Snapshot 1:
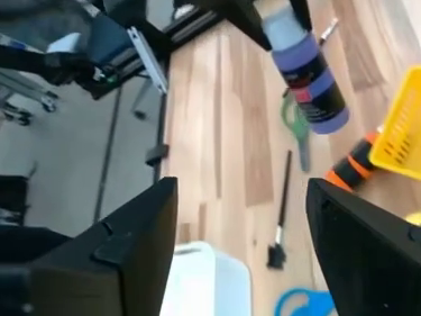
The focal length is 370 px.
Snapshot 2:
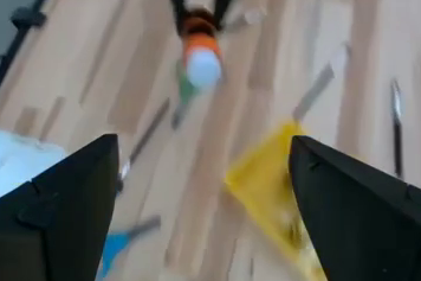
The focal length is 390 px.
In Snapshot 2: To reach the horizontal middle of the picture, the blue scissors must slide right.
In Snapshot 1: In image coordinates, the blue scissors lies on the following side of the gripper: right.
